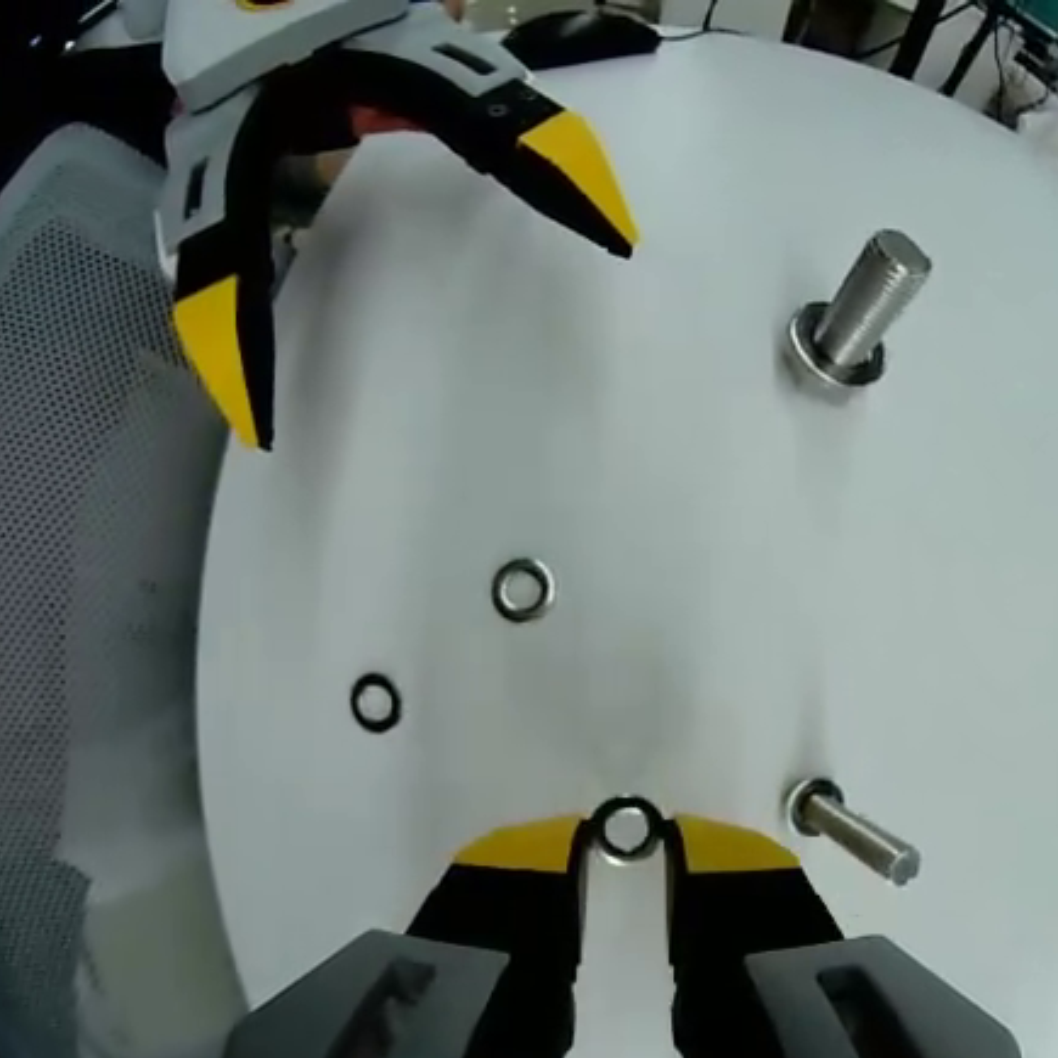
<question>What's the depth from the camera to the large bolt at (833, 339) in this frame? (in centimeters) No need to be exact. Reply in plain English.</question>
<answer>The large bolt at (833, 339) sits 14 centimeters from the camera.</answer>
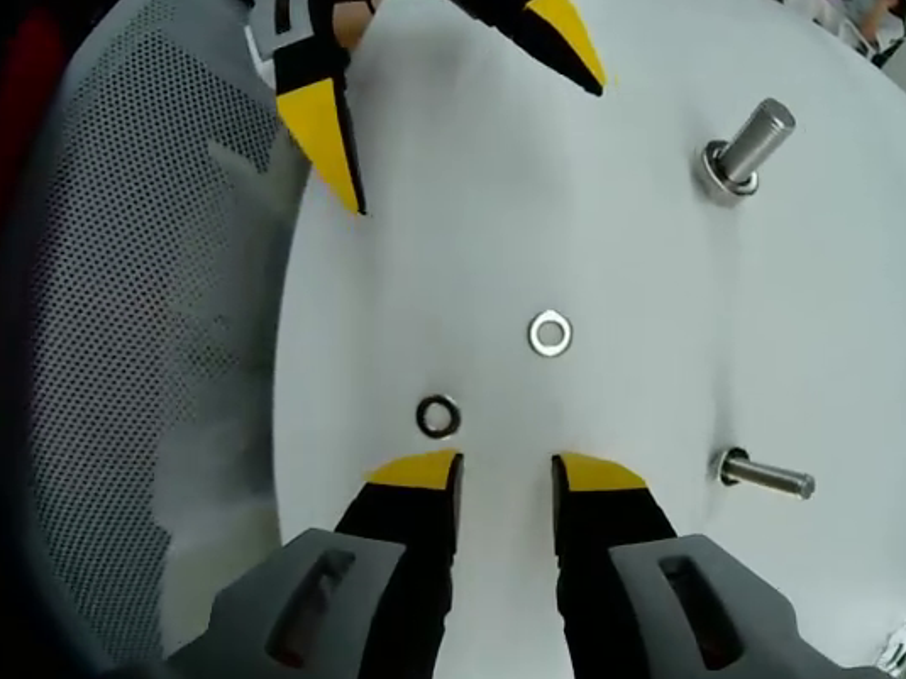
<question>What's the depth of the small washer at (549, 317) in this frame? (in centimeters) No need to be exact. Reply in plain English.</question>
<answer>The small washer at (549, 317) sits 15 centimeters from the camera.</answer>
